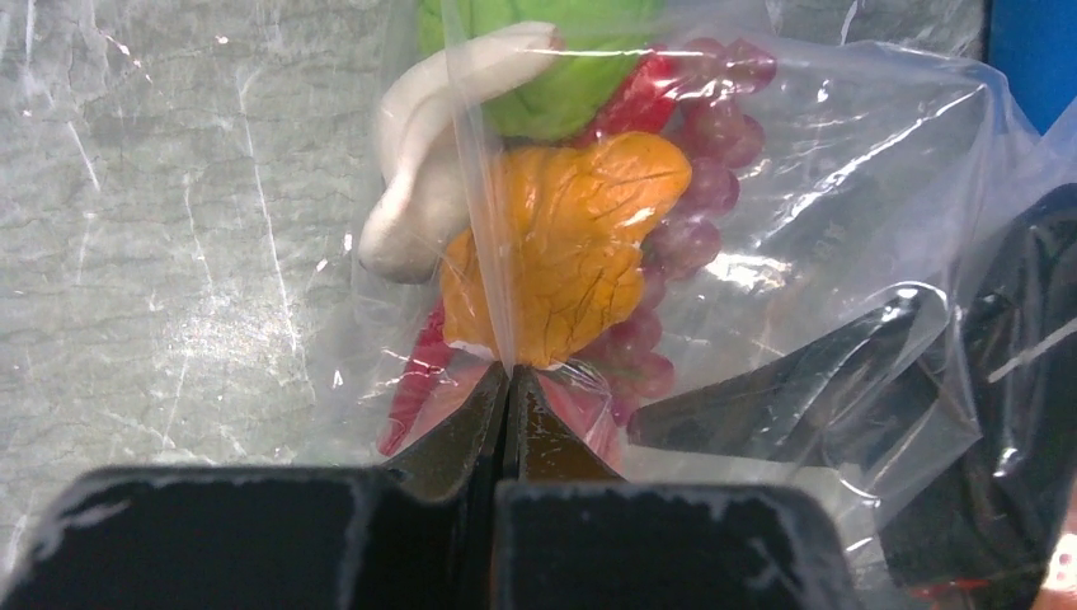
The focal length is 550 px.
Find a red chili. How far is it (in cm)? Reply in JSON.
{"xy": [638, 111], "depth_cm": 16.1}
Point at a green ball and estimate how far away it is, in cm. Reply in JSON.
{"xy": [544, 111], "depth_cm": 15.3}
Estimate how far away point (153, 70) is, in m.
0.163
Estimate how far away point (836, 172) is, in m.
0.226
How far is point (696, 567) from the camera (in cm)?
3.1
